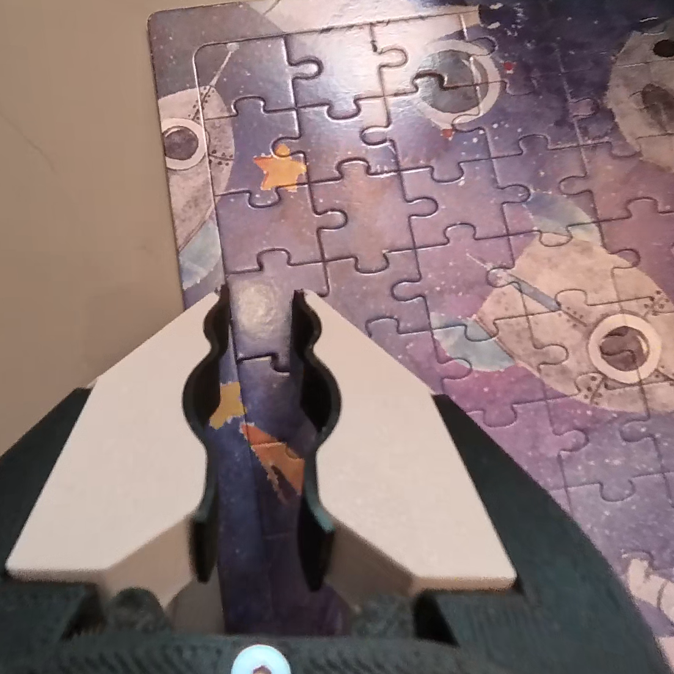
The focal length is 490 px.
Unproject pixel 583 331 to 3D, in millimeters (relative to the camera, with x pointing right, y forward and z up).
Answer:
(76, 172, 2)

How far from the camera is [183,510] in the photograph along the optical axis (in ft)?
0.224

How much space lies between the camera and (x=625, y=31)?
0.192 meters

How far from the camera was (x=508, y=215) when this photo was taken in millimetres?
174

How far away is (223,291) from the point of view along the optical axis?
5.31 inches

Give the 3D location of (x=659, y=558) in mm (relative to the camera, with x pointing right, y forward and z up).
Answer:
(94, 165, -67)

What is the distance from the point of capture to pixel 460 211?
17.2cm

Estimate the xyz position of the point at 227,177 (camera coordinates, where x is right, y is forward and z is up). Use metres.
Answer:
(-0.038, 0.160, 0.053)

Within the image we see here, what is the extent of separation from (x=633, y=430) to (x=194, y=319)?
0.465 feet

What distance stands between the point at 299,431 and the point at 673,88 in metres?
0.176

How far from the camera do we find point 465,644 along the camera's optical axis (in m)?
0.059

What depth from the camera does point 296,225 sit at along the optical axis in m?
0.161

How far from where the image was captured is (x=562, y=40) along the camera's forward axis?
188 millimetres

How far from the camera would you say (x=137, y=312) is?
0.149 m
